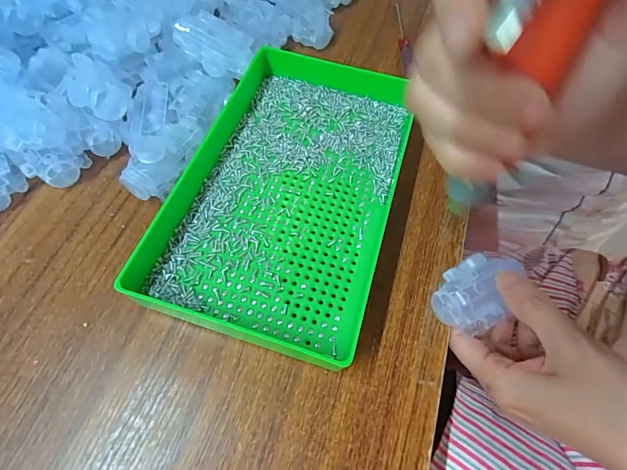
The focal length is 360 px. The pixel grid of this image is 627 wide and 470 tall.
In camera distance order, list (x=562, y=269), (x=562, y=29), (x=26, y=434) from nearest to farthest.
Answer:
(x=562, y=29) < (x=26, y=434) < (x=562, y=269)

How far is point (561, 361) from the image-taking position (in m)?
0.201

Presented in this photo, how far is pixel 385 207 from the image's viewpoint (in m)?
0.282

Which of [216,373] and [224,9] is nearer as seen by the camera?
[216,373]

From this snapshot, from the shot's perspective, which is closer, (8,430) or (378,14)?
(8,430)

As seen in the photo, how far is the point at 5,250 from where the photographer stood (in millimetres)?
266

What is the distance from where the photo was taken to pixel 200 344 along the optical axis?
239 millimetres

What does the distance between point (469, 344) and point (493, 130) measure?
15.2 centimetres

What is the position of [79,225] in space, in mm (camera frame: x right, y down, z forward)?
(-179, -7, 278)

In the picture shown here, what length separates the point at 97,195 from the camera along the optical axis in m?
0.292

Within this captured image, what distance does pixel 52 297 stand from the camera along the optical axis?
251 mm

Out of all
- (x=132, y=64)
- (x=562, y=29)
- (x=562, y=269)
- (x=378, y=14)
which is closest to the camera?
(x=562, y=29)

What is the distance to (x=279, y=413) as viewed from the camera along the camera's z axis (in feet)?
0.734

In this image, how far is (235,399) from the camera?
8.93 inches

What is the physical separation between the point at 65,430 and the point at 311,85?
31.8 centimetres

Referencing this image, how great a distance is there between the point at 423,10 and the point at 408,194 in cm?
26.5

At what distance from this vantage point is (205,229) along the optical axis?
0.875 ft

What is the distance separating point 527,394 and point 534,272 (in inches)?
8.42

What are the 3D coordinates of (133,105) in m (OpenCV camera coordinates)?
(-0.150, -0.108, 0.303)

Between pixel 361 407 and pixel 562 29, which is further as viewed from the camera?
pixel 361 407

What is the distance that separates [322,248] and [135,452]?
16.9cm

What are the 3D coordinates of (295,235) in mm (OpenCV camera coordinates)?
(-13, 0, 268)

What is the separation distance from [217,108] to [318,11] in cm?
15.9
